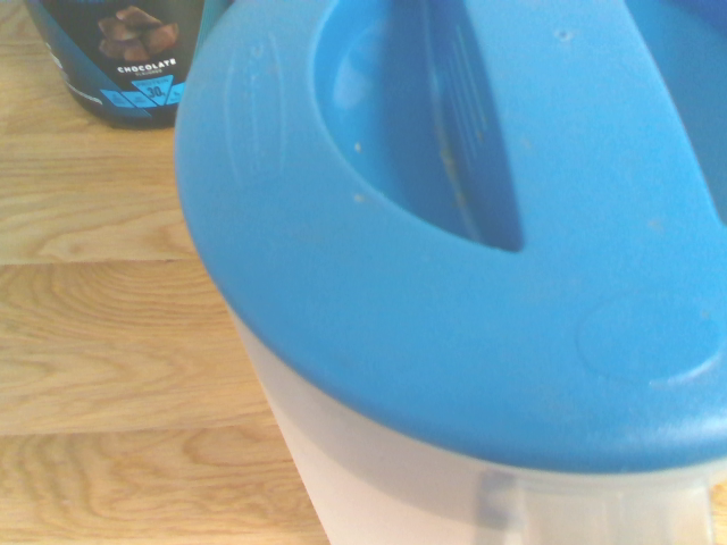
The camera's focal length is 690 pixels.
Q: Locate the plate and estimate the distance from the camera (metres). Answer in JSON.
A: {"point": null, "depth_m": null}
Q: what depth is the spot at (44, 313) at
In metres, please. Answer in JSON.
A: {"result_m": 0.365}
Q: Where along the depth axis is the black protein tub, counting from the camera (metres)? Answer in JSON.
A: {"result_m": 0.379}
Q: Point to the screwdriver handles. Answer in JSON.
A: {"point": null}
